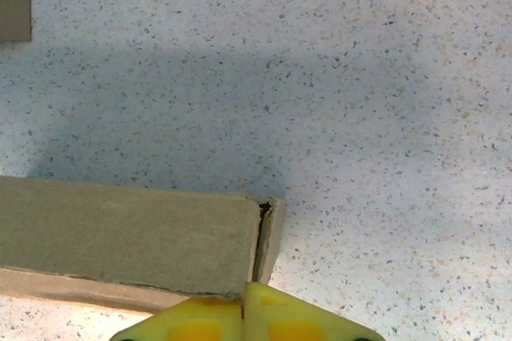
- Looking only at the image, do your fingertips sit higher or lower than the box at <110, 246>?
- Lower.
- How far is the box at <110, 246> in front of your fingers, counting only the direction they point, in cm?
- Approx. 1.1 centimetres.
